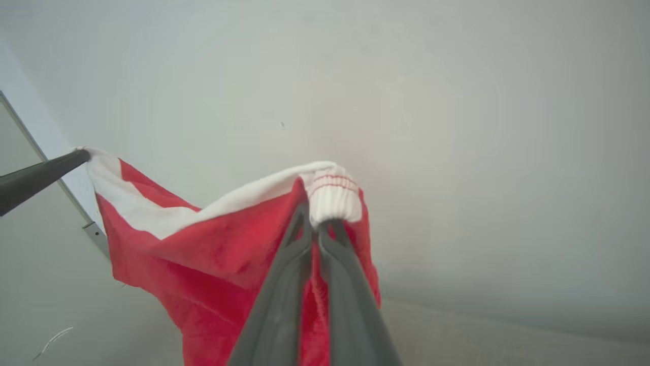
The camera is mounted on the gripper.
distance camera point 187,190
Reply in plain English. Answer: From the lens, point 187,190 is about 0.650 meters away.
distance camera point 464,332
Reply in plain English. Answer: From the lens, point 464,332 is about 0.328 meters away.
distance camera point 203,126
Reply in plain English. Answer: From the lens, point 203,126 is about 0.518 meters away.
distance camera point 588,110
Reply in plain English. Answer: From the lens, point 588,110 is about 0.241 meters away.
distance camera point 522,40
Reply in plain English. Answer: From the lens, point 522,40 is about 0.243 meters away.
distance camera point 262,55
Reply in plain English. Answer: From the lens, point 262,55 is about 0.386 meters away.
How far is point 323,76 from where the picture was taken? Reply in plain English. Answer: In this image, the depth of point 323,76 is roughly 0.356 meters.
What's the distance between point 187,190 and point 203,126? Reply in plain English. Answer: In the real scene, point 187,190 and point 203,126 are separated by 0.214 meters, point to point.
